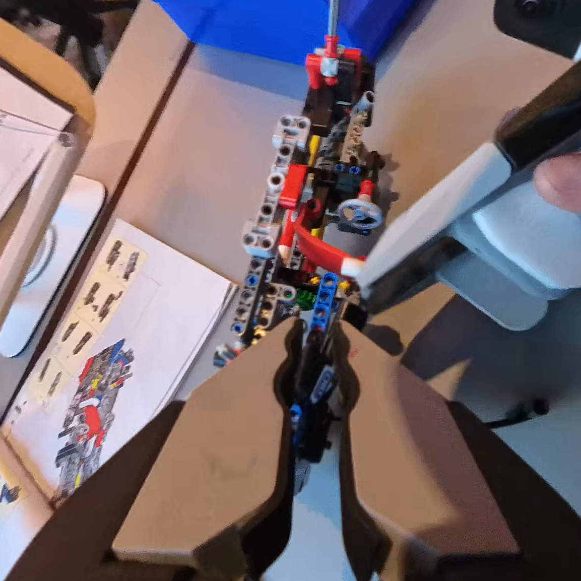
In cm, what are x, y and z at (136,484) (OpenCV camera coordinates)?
(-2.8, 3.6, 7.2)

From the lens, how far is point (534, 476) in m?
0.068

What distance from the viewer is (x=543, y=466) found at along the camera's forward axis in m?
0.180

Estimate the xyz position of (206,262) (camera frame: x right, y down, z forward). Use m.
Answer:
(-0.071, -0.019, 0.373)

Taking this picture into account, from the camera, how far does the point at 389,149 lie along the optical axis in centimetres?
31.7

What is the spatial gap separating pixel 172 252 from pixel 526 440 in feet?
1.079

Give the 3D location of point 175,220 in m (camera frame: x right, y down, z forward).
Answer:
(-0.109, -0.060, 0.421)

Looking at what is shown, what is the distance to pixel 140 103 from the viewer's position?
1.799 feet

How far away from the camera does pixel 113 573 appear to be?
56 mm

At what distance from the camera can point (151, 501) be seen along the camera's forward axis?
6.8 centimetres

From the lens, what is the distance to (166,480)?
0.072 meters

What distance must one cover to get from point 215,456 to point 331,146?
0.185 metres

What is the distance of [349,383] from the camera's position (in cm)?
10.0

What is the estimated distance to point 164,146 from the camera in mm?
481
